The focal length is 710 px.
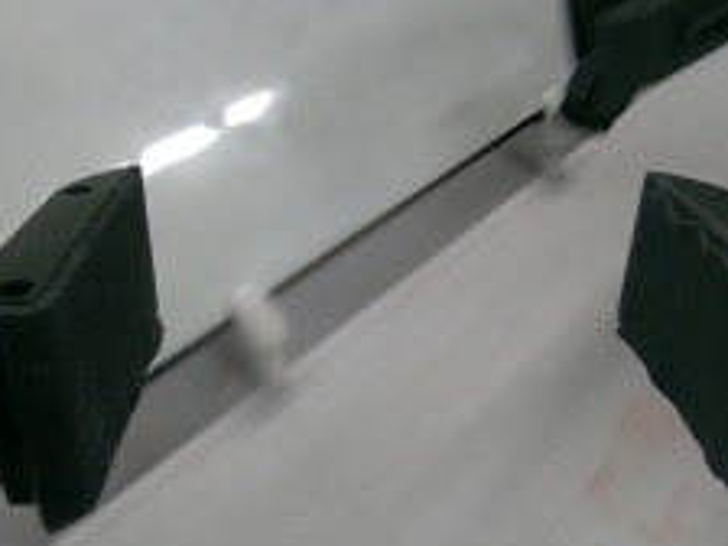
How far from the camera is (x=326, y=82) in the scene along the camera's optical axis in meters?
0.253

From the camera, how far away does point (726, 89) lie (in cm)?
39.2

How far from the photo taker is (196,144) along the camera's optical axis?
22.3 centimetres

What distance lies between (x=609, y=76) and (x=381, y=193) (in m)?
0.095

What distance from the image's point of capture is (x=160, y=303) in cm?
20.8

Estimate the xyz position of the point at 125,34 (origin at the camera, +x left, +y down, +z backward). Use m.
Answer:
(0.074, -0.074, -0.218)

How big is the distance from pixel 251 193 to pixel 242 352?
2.21 inches

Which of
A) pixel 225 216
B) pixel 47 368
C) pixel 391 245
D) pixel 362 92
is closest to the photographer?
pixel 47 368

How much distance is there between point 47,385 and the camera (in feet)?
0.246

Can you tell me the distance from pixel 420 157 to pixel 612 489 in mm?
134

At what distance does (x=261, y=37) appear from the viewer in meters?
0.243

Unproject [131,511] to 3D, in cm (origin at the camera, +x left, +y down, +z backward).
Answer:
(6.9, 7.1, -20.5)

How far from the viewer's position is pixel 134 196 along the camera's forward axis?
0.103 m

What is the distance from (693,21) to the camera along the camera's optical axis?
0.588 ft

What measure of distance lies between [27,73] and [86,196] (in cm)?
12.8

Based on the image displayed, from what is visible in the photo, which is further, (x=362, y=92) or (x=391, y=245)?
(x=391, y=245)

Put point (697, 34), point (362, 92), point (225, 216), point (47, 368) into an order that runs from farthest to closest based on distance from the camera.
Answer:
point (362, 92) > point (225, 216) > point (697, 34) > point (47, 368)

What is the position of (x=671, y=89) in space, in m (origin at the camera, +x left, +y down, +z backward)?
(-0.167, -0.100, -0.387)

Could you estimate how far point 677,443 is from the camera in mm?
233

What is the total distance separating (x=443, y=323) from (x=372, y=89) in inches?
3.57

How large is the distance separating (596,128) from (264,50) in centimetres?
11.4

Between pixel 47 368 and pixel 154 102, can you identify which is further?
pixel 154 102

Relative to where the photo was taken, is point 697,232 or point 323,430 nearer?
point 697,232
